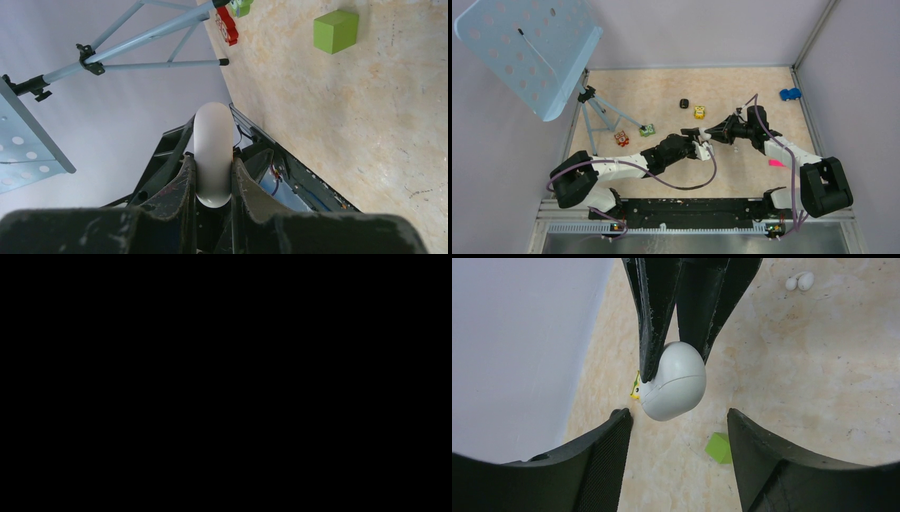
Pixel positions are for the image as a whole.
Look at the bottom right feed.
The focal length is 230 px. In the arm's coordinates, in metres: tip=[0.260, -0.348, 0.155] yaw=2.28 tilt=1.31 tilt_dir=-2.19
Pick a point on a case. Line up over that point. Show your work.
Case: pixel (674, 385)
Going straight down, the gripper lands at: (679, 414)
Error right in the picture ≈ 0.024 m, after correcting for the viewing angle (in raw pixels, the point is left of the landing spot)
Error up in the picture ≈ 0.006 m
Picture right, in the arm's axes = (cos(yaw), sin(yaw)) = (cos(2.28), sin(2.28)) = (-0.651, 0.759)
Picture up, in the arm's axes = (-sin(yaw), cos(yaw)) = (-0.759, -0.651)
Move = error right × picture right + error up × picture up = 0.024 × (-0.651, 0.759) + 0.006 × (-0.759, -0.651) = (-0.020, 0.014) m
Target = tip + move = (0.260, -0.348) + (-0.020, 0.014) = (0.240, -0.334) m
Length of the move = √((-0.020)² + 0.014²) = 0.024 m
Lined up already (within 0.02 m)? 0.024 ≥ 0.02, so no
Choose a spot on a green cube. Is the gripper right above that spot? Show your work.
Green cube: pixel (719, 447)
Going straight down, the gripper lands at: (679, 414)
Error right in the picture ≈ -0.043 m, after correcting for the viewing angle (in raw pixels, the point is right of the landing spot)
Error up in the picture ≈ -0.012 m
Picture right, in the arm's axes = (cos(yaw), sin(yaw)) = (cos(2.28), sin(2.28)) = (-0.651, 0.759)
Picture up, in the arm's axes = (-sin(yaw), cos(yaw)) = (-0.759, -0.651)
Move = error right × picture right + error up × picture up = -0.043 × (-0.651, 0.759) + (-0.012) × (-0.759, -0.651) = (0.037, -0.025) m
Target = tip + move = (0.260, -0.348) + (0.037, -0.025) = (0.297, -0.373) m
Length of the move = √(0.037² + (-0.025)²) = 0.045 m
Lined up (within 0.02 m)? 0.045 ≥ 0.02, so no
